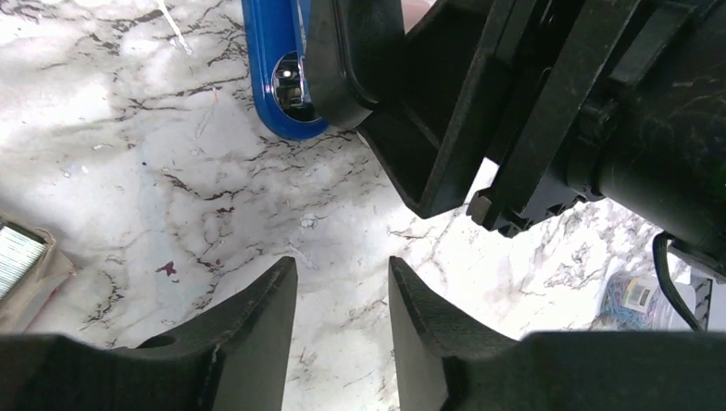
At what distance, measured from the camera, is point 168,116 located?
147 millimetres

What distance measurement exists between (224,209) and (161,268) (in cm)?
3.3

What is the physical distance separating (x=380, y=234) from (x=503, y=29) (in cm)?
13.4

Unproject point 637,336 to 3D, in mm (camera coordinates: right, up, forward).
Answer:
(24, -12, 35)

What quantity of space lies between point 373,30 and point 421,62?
0.067ft

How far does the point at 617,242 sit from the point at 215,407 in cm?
41.1

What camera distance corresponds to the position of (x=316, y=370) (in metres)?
0.200

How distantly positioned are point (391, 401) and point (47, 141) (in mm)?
210

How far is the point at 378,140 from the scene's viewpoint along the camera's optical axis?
0.501ft

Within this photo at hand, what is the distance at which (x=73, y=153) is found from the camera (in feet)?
0.432

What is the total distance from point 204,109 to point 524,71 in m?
0.113

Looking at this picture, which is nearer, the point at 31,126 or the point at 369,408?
the point at 31,126

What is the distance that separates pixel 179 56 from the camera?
0.146 m

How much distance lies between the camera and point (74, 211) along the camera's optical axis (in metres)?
0.134

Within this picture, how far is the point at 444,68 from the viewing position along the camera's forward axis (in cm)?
12.6

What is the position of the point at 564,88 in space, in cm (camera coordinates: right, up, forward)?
(4.6, 2.7, 9.2)

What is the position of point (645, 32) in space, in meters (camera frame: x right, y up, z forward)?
(0.063, 0.039, 0.090)

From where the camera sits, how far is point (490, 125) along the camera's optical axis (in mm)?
115

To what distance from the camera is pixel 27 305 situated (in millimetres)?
129

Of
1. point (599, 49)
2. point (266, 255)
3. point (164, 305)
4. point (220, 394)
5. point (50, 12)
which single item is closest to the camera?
point (220, 394)

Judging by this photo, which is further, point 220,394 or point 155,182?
point 155,182

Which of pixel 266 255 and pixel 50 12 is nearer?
pixel 50 12

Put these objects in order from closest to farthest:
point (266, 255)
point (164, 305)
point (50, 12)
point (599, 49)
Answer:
point (599, 49) → point (50, 12) → point (164, 305) → point (266, 255)
